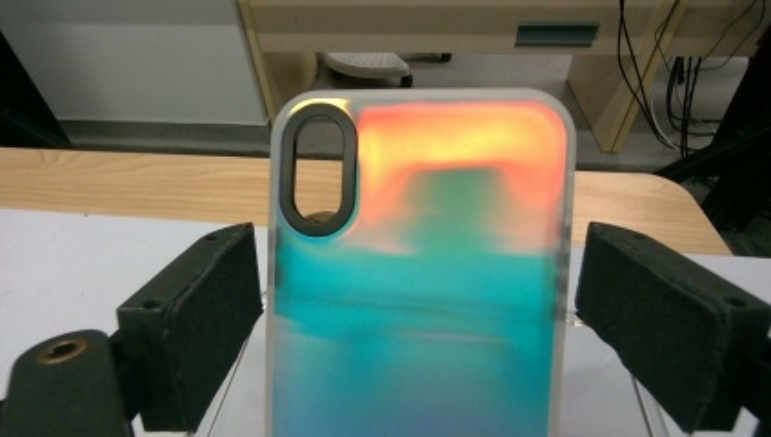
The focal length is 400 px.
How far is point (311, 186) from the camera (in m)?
0.29
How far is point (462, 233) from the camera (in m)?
0.08
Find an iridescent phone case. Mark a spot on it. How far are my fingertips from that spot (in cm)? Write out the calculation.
Where the fingertips would meet: at (415, 240), depth: about 11.2 cm
Iridescent phone case: at (415, 284), depth: about 8.0 cm
Forward = object depth - fingertip depth = 8.0 - 11.2 = -3.2 cm
Right of the fingertips: about -0.3 cm
Down from the fingertips: about 0.7 cm
Distance = sqrt(forward^2 + right^2 + down^2) = sqrt((-3.2)^2 + (-0.3)^2 + 0.7^2) = 3.3 cm
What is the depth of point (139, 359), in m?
0.06
